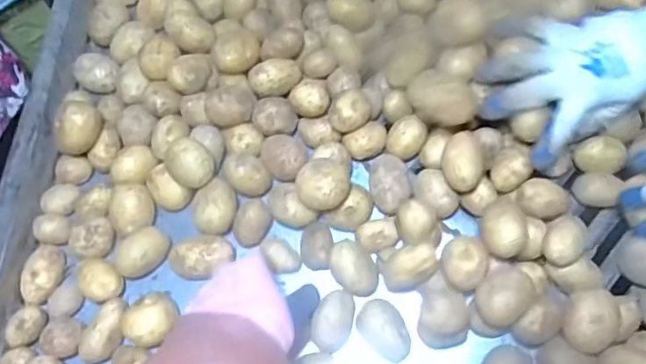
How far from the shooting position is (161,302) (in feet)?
1.63

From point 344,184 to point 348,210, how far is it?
33 mm

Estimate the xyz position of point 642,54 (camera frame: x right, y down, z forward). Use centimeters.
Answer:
(27.8, -11.1, 46.1)

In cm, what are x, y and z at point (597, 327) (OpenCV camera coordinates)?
(21.9, 11.6, 42.3)

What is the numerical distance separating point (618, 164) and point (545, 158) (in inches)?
3.09

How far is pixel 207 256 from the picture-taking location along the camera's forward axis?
50.8 cm

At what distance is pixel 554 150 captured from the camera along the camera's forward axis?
48.8 cm

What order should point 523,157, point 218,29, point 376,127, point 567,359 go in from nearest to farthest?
1. point 567,359
2. point 523,157
3. point 376,127
4. point 218,29

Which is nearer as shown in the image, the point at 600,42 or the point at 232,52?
the point at 600,42

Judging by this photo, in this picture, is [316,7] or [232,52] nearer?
[232,52]

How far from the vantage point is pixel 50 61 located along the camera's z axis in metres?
0.59

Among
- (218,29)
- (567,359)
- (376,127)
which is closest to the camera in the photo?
(567,359)

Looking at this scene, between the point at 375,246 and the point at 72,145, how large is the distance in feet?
1.06

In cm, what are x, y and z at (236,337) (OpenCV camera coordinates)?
(-5.4, 9.8, 33.3)

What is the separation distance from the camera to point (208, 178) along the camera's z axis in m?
0.52

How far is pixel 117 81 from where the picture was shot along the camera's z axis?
1.959 feet

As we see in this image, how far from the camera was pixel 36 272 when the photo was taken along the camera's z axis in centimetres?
51.9

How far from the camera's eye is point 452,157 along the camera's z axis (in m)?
0.48

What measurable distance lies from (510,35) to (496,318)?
0.27 metres

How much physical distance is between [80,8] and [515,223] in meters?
0.54

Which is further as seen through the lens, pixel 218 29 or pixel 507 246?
pixel 218 29

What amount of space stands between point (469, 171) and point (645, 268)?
182 mm

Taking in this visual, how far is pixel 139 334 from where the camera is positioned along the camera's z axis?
47.8 centimetres
